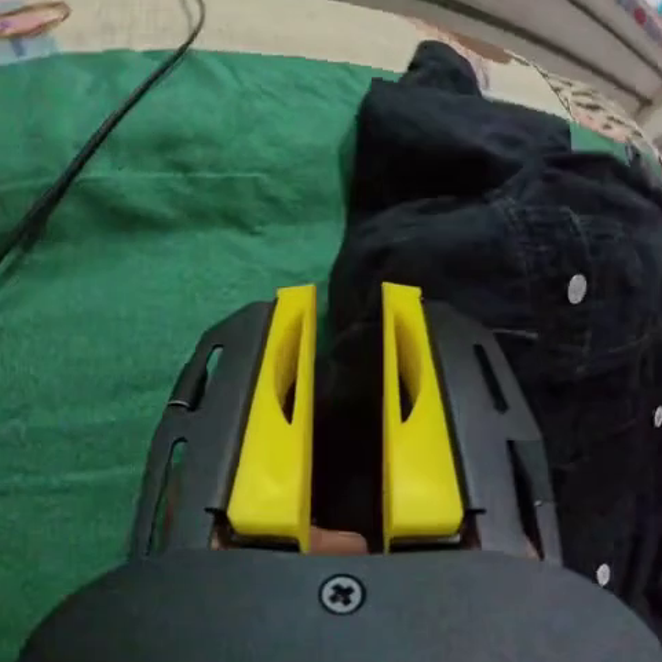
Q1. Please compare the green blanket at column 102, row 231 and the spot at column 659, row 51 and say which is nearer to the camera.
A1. The green blanket at column 102, row 231

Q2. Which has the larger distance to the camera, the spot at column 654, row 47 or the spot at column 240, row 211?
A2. The spot at column 654, row 47

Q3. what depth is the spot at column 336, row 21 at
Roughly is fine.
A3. Approx. 412mm

